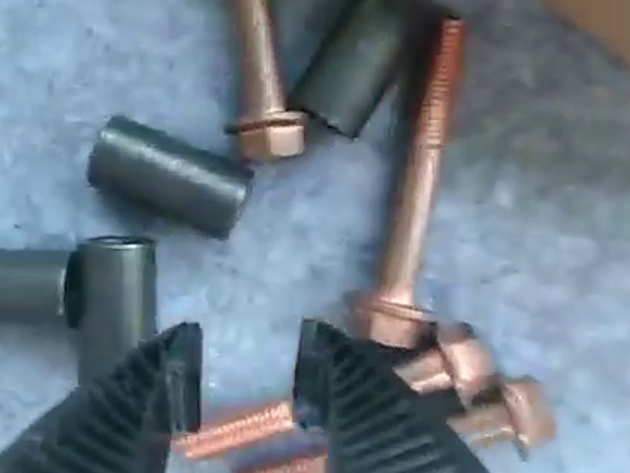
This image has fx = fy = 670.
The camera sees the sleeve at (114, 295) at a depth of 14.8 centimetres.
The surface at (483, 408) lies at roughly 15.6 centimetres from the camera.
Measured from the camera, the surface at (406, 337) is 15.2 centimetres away.
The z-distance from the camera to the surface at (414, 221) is 15.3 centimetres.
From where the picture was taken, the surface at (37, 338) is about 16.3 centimetres away.
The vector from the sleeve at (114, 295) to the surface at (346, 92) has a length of 6.8 centimetres.
